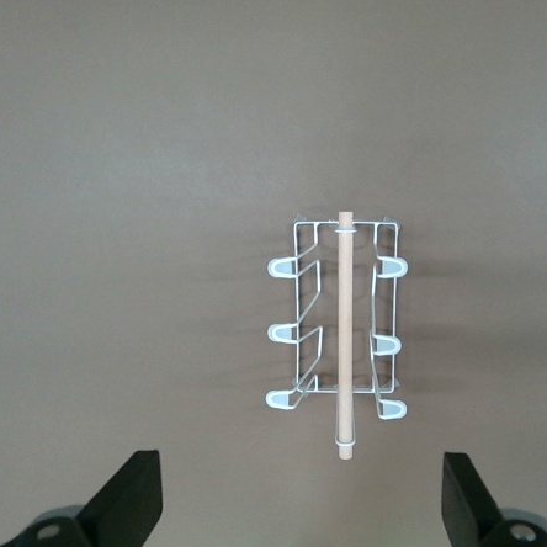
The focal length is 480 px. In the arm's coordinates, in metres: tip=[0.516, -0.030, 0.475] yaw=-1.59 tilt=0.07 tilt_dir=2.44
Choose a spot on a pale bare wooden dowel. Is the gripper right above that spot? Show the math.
Pale bare wooden dowel: pixel (345, 216)
Going straight down, the gripper lands at: (339, 296)
Gap right in the picture ≈ 0.012 m
Gap up in the picture ≈ 0.099 m
Picture right, in the arm's axes = (cos(yaw), sin(yaw)) = (cos(-1.59), sin(-1.59)) = (-0.019, -1.000)
Picture up, in the arm's axes = (-sin(yaw), cos(yaw)) = (1.000, -0.019)
Move = gap right × picture right + gap up × picture up = 0.012 × (-0.019, -1.000) + 0.099 × (1.000, -0.019) = (0.099, -0.014) m
Goal = tip + move = (0.516, -0.030) + (0.099, -0.014) = (0.615, -0.044) m
Length of the move = √(0.099² + (-0.014)²) = 0.100 m
Lined up (within 0.02 m)? 0.100 ≥ 0.02, so no
